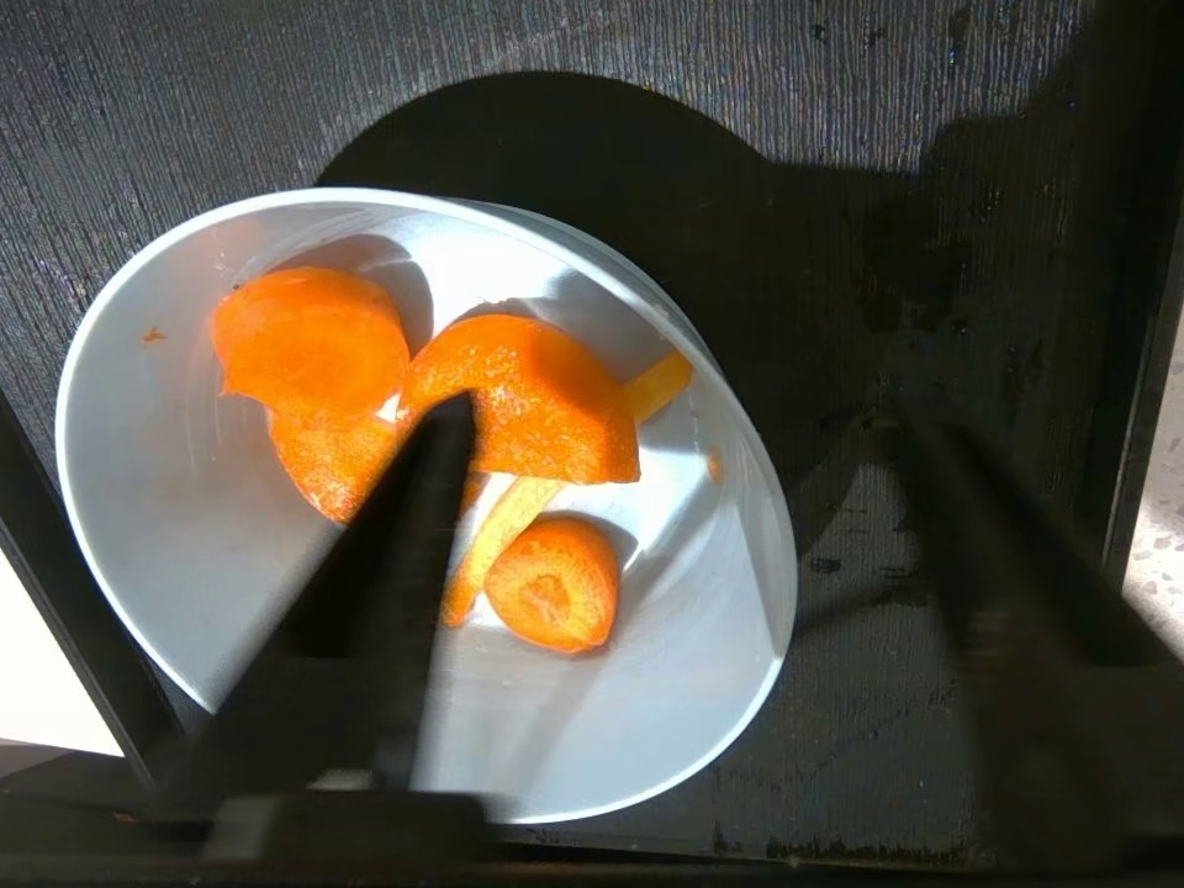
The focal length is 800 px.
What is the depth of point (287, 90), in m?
0.142
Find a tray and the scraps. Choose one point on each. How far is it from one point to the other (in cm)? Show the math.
Tray: at (882, 147), depth ≈ 13.2 cm
Scraps: at (524, 408), depth ≈ 14.1 cm
Difference in the image plane ≈ 7.5 cm
Depth difference = 14.1 − 13.2 = 0.9 cm
Distance = √(difference in the image plane² + depth difference²) = √(7.5² + 0.9²) = 7.6 cm
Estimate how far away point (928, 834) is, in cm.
20.6
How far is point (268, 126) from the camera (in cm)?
14.6
